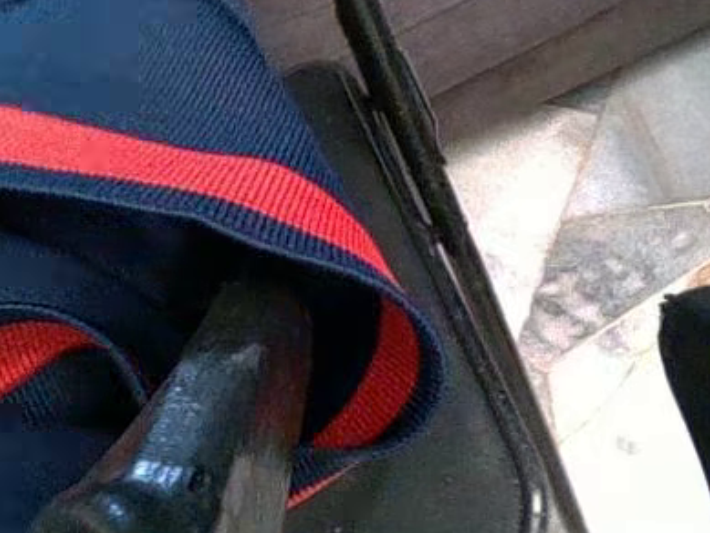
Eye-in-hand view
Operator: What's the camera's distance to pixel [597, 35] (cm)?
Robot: Roughly 67.4 cm
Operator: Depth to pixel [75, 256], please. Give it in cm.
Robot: Roughly 10.1 cm
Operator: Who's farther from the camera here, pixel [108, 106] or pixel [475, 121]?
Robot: Pixel [475, 121]
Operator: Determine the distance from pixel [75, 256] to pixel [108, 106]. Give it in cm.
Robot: Roughly 2.1 cm
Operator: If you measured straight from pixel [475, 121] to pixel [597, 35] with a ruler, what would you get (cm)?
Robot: Roughly 13.6 cm
